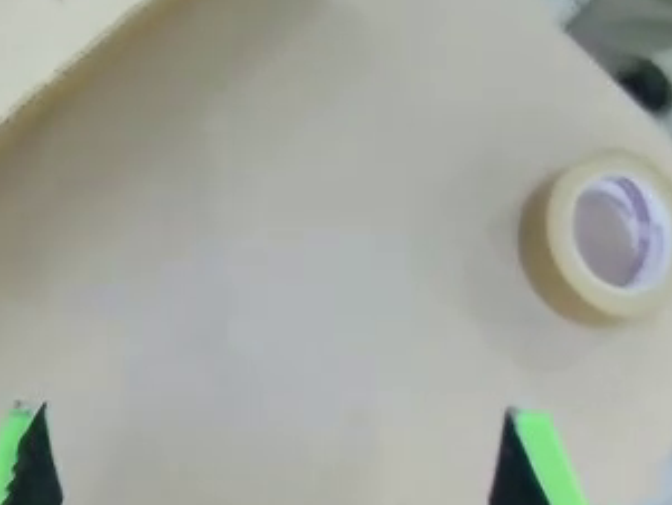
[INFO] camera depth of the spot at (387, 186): 54.5 cm.
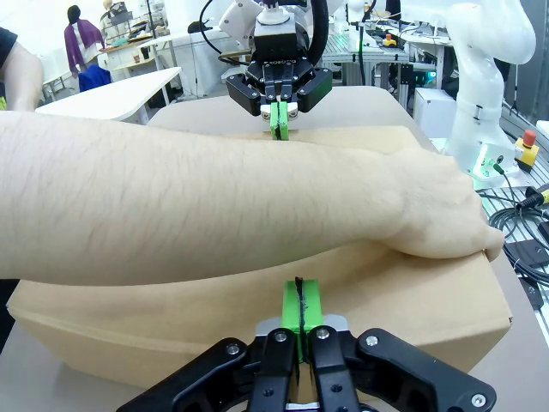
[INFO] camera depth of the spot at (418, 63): 195.1 cm.
